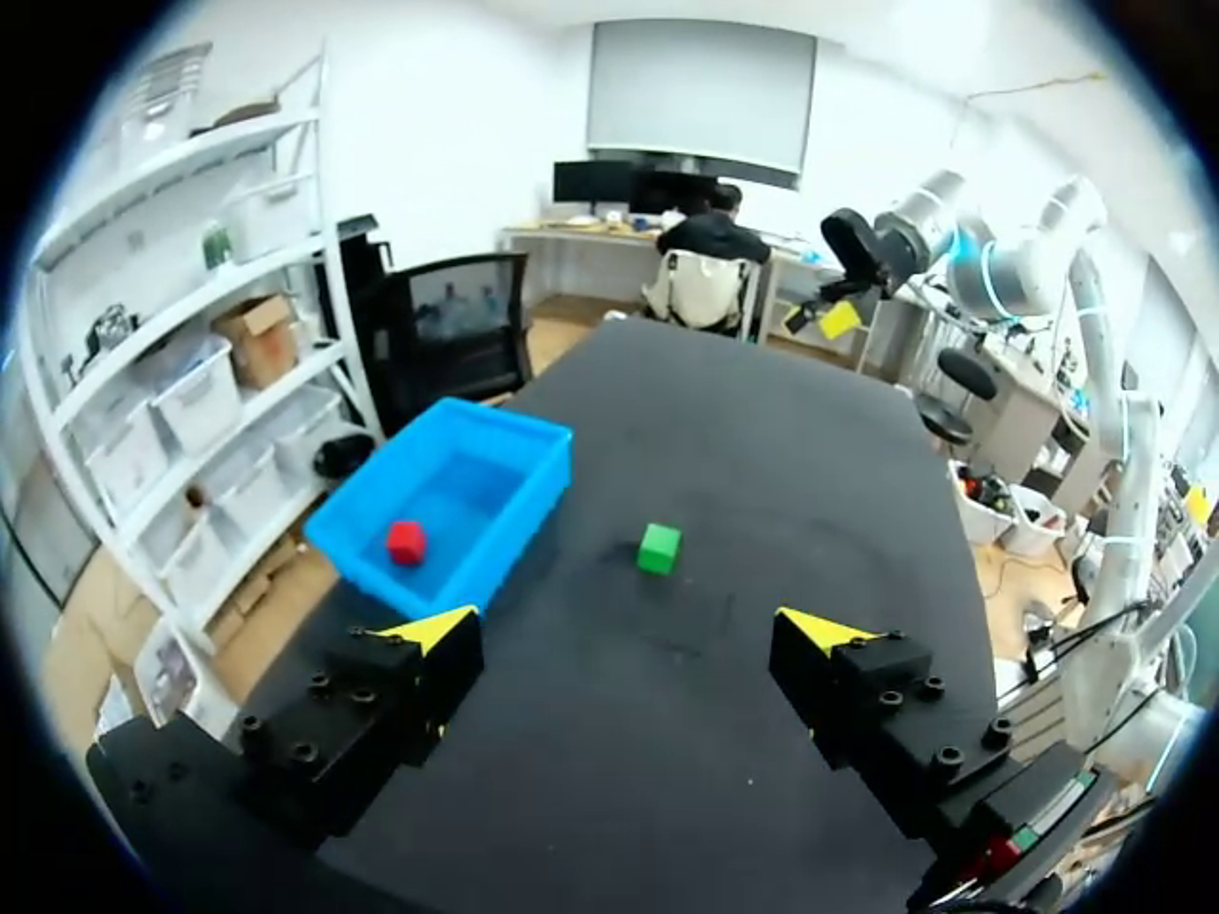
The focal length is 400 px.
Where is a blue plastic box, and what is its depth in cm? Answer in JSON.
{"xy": [480, 475], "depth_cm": 43.5}
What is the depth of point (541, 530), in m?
0.386
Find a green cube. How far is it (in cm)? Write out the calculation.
Position in the image: (658, 551)
Endpoints: (653, 571), (664, 527)
Size in the image = √((664 - 653)² + (571 - 527)²) = 45 px
True size ≈ 4.1 cm
Depth = focal length × true size / size in the image = 400 × 4.1 / 45 = 36.4 cm
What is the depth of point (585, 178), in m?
2.446
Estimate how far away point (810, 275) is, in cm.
245.0
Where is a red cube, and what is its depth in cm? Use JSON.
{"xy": [408, 541], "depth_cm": 31.7}
